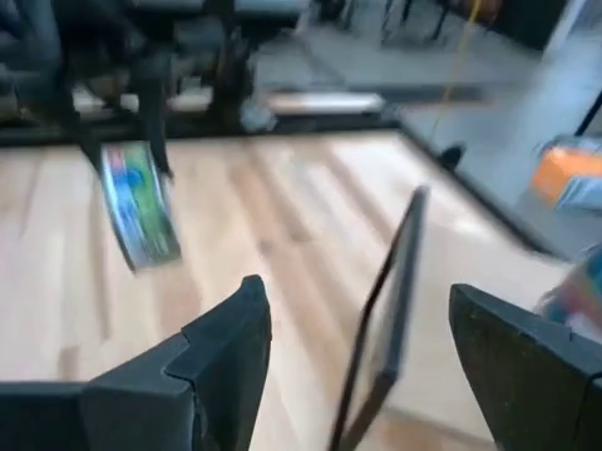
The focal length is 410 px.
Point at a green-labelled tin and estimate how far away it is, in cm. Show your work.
Position in the image: (136, 188)
Edge pixels: (110, 211), (167, 197)
Apparent span = √((167 − 110)² + (211 − 197)²) = 59 px
Real span ≈ 3.7 cm
Depth = focal length × real span / apparent span = 410 × 3.7 / 59 = 25.7 cm
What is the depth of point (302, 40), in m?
4.131
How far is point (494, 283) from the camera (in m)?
0.343
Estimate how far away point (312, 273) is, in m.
0.513
